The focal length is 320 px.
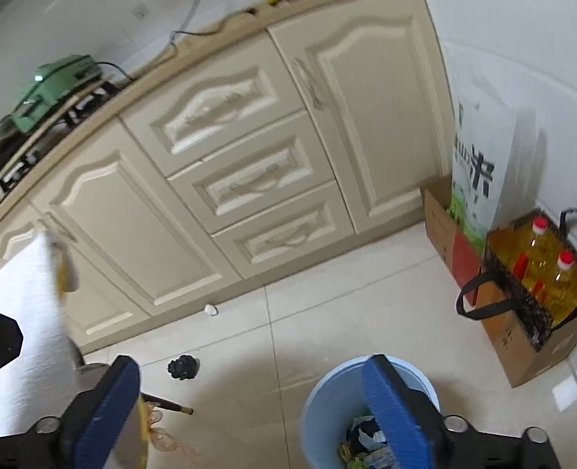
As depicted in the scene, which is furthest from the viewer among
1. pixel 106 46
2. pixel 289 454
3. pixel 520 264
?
pixel 106 46

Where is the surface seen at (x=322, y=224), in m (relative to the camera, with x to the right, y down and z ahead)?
(0.100, -0.031, 0.929)

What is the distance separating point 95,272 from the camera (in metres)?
0.886

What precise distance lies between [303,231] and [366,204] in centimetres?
20.2

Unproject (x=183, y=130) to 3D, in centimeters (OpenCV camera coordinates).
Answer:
(-23.5, -24.5, 68.3)

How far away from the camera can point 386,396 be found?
8.9 centimetres

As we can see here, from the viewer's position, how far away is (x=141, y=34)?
0.920 meters

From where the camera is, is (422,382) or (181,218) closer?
(422,382)

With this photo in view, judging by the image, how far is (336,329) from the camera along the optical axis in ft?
2.810

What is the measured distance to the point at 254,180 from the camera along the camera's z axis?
0.800 meters

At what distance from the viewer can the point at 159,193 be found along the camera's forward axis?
0.770m

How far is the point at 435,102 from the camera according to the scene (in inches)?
28.62

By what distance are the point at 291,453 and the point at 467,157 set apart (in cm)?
78.8

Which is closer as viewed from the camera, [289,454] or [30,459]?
[30,459]

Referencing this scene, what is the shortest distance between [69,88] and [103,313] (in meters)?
0.800

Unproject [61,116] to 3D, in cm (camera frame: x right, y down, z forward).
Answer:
(-61.7, -35.7, 69.0)

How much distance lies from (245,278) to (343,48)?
2.398 feet

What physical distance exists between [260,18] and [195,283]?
0.791 metres

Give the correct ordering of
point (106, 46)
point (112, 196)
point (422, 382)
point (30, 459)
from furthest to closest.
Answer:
point (106, 46) → point (112, 196) → point (422, 382) → point (30, 459)

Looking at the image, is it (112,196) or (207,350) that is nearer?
(112,196)

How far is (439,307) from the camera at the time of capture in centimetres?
78.6

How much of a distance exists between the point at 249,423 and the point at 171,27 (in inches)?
51.78

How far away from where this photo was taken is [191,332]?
1037 millimetres
